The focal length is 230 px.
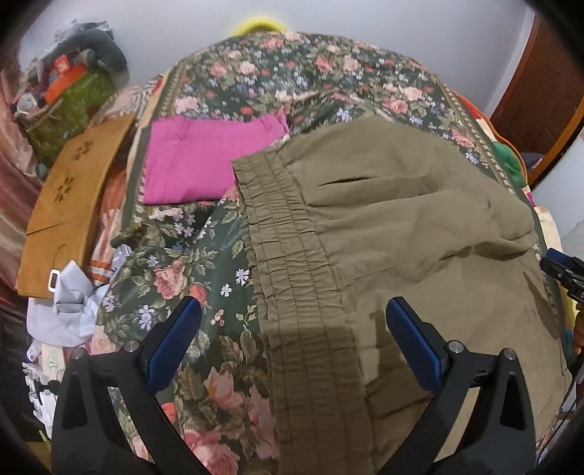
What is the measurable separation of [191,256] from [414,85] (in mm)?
582

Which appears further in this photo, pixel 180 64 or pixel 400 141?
pixel 180 64

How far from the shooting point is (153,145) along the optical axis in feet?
1.013

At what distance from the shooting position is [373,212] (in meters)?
0.176

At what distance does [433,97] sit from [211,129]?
19.56 inches

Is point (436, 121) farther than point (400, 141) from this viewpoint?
Yes

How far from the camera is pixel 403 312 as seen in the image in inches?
3.73

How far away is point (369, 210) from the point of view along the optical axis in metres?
0.177

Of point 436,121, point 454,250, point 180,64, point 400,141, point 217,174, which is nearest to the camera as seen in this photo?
point 454,250

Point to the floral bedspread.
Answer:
(175,277)

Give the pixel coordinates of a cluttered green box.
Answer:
[73,102]

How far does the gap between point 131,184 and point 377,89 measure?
537 mm

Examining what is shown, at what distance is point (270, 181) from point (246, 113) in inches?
11.35

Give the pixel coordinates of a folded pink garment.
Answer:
(204, 160)

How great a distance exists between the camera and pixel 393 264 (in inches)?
5.87

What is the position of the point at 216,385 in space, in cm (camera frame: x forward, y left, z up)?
(14.1, 6.0, -11.7)

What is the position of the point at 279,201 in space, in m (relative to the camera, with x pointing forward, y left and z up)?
(0.193, 0.012, 0.030)

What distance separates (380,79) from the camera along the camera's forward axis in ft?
1.380

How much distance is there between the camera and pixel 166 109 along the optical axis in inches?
14.29

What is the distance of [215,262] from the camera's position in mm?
202
